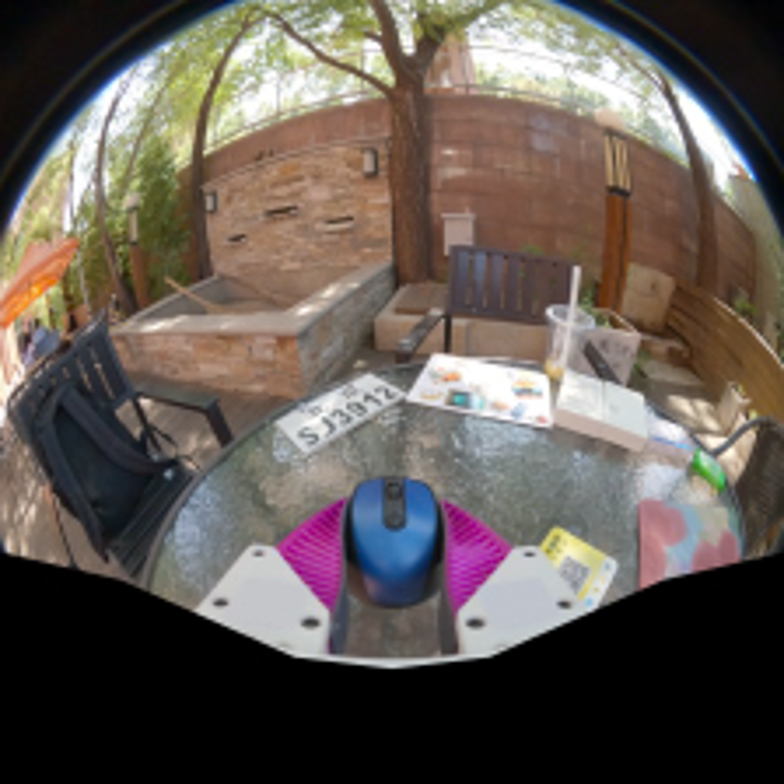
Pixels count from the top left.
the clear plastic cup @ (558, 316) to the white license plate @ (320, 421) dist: 16.3 inches
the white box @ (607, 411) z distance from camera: 13.8 inches
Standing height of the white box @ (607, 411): 1.2 inches
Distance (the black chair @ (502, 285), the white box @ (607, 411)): 31.0 inches
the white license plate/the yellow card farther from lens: The white license plate
